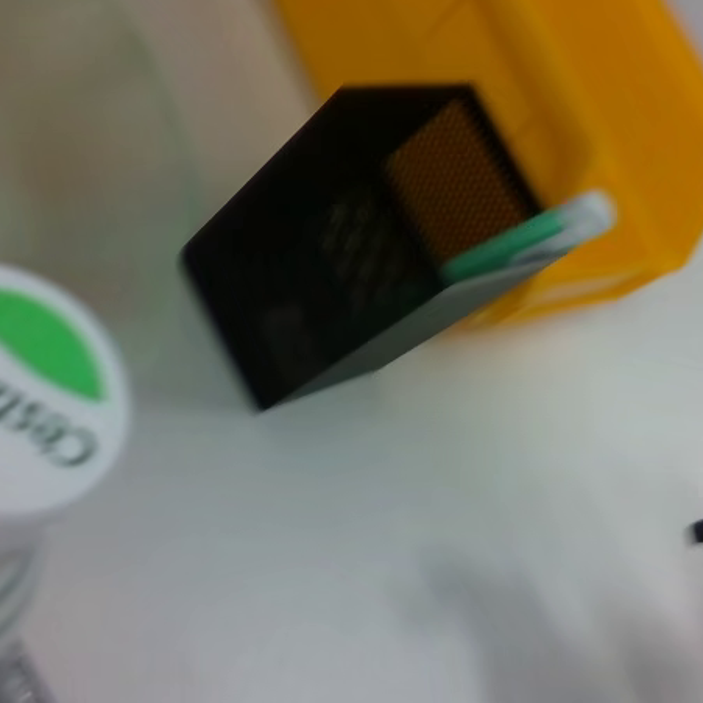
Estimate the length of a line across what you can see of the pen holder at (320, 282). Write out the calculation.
Real size ~ 12.4 cm
Opposite edges: (211, 314), (504, 145)
Size in pixels = sqrt((504 - 211)**2 + (314 - 145)**2) = 338 px
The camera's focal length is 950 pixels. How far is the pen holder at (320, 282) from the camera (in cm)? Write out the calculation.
Distance = focal length * real size / size in pixels = 950 * 12.4 / 338 = 34.9 cm
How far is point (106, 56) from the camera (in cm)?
36.9
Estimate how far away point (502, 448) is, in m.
0.423
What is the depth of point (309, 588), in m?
0.332
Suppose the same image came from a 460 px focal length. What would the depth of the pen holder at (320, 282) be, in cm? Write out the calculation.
Distance = focal length * real size / size in pixels = 460 * 12.4 / 338 = 16.9 cm
